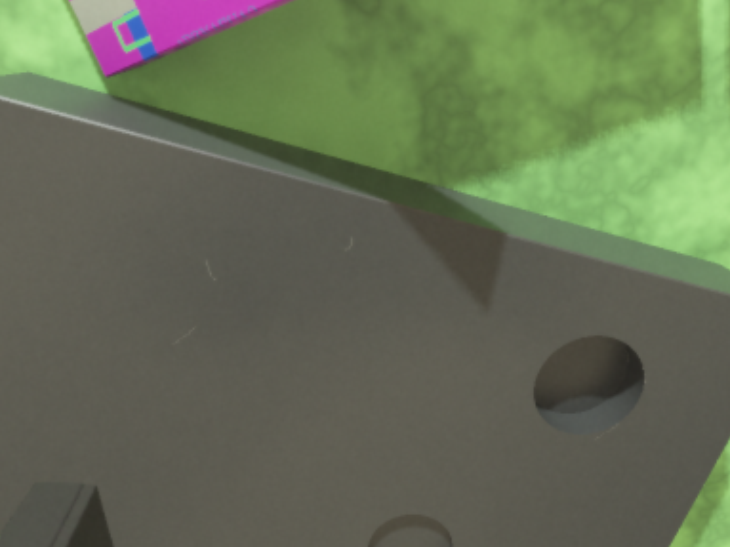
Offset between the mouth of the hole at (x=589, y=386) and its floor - 1.1cm
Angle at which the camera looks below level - 70°
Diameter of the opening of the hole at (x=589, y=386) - 2.9cm
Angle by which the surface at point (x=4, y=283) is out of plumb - 90°
